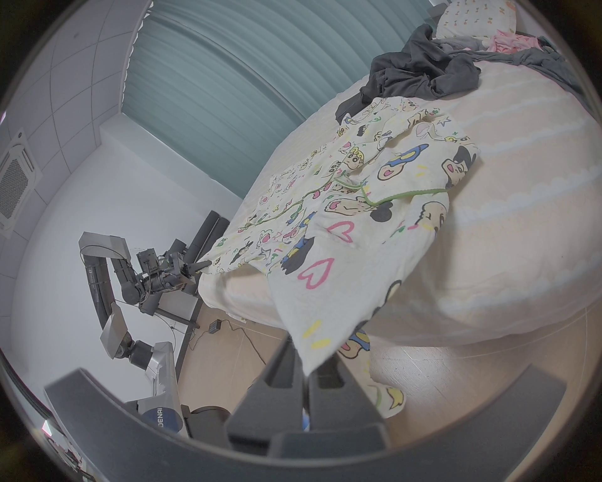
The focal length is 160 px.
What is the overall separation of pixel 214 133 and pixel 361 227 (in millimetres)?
2311

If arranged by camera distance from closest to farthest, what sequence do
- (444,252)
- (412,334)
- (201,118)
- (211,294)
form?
1. (444,252)
2. (412,334)
3. (211,294)
4. (201,118)

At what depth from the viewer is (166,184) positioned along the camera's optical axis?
1798 mm

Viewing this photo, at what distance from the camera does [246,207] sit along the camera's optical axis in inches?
31.91

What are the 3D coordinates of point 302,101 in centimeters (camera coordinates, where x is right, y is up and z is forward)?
(1.4, 133.2, 125.7)

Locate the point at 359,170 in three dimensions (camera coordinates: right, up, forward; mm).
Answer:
(91, 110, 233)

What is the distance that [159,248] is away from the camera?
1718 mm

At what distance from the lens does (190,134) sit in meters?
1.64

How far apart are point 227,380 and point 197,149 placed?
2.62 meters

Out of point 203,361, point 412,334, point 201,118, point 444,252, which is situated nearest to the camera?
point 444,252

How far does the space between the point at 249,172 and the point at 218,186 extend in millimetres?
626

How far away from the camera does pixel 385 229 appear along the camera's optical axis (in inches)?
4.18

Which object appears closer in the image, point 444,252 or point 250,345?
point 444,252

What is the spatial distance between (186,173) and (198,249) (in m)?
1.17

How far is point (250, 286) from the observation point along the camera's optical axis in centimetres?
32.8

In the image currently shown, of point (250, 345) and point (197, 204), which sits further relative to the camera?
point (197, 204)

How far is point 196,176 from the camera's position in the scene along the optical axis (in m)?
2.12

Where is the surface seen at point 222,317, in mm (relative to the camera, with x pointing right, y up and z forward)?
(-754, -726, 1384)

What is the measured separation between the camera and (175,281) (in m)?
0.37

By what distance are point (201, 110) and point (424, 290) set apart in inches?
93.28

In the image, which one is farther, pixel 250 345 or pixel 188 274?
pixel 250 345

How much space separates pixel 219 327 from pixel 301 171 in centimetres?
148.8

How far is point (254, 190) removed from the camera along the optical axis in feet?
3.00
